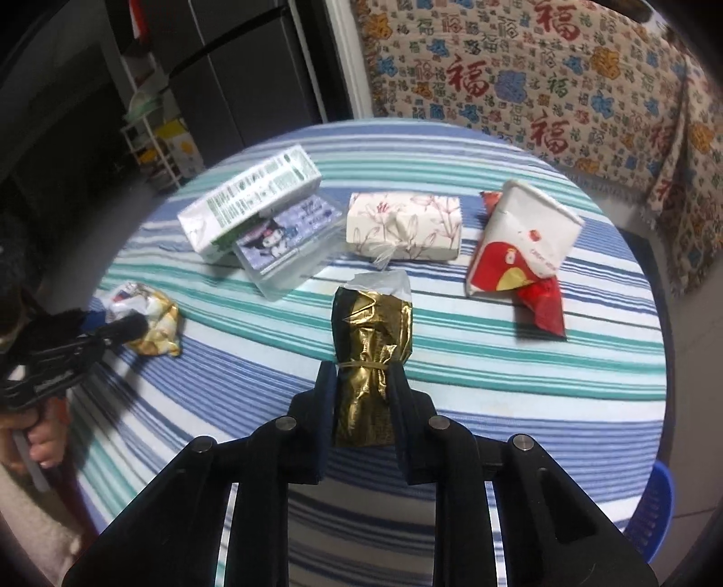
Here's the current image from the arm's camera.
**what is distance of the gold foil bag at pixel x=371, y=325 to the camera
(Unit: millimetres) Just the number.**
129

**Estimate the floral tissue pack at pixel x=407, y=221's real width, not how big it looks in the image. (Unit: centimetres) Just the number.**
4.9

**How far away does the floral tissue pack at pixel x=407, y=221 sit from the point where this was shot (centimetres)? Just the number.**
18.4

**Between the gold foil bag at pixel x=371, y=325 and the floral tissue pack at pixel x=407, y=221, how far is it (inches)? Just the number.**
3.5

